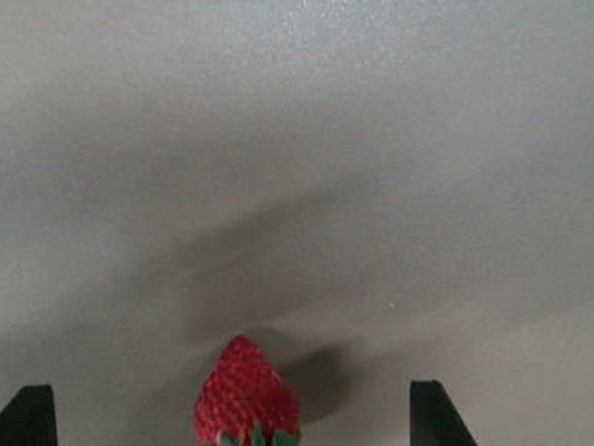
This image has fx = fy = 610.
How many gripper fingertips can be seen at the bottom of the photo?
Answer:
Two
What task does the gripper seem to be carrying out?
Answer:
Picking up a strawberry
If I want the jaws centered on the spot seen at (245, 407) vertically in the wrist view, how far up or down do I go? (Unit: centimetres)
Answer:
1.1 down
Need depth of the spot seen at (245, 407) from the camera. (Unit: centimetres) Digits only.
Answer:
17.8
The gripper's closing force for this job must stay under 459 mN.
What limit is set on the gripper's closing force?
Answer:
The closing force must stay under 459 mN.
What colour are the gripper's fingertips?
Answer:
Black
